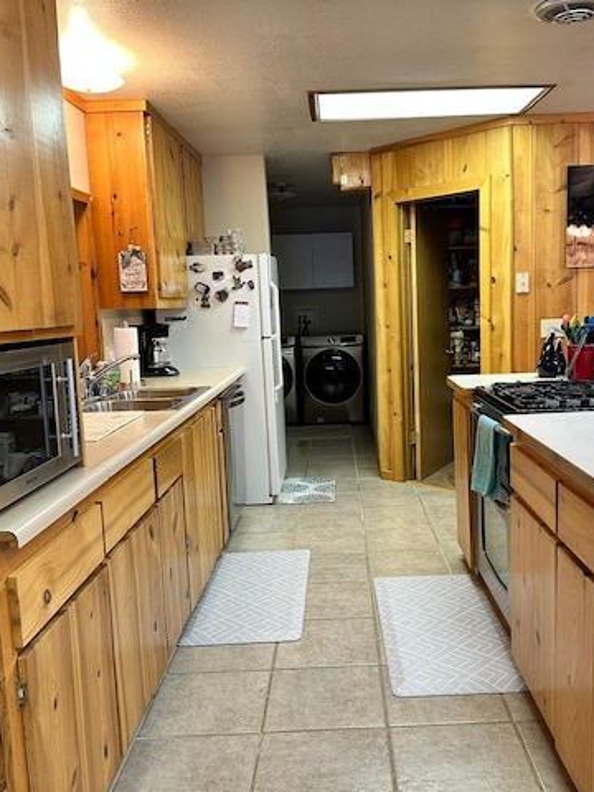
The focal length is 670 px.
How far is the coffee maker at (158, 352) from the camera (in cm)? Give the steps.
Endpoints: (150, 322), (161, 376)
Physical size ≈ 32.7 cm
Size in pixels = √((161 - 150)² + (376 - 322)²) = 55 px
Distance from the camera = focal length × physical size / size in pixels = 670 × 32.7 / 55 = 398.3 cm
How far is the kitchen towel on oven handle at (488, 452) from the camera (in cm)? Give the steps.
Endpoints: (492, 418), (485, 498)
Physical size ≈ 26.9 cm
Size in pixels = √((492 - 485)² + (498 - 418)²) = 80 px
Distance from the camera = focal length × physical size / size in pixels = 670 × 26.9 / 80 = 225.3 cm
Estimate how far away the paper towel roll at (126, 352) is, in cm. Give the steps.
Endpoints: (125, 326), (128, 385)
Physical size ≈ 29.1 cm
Size in pixels = √((128 - 125)² + (385 - 326)²) = 59 px
Distance from the camera = focal length × physical size / size in pixels = 670 × 29.1 / 59 = 330.5 cm
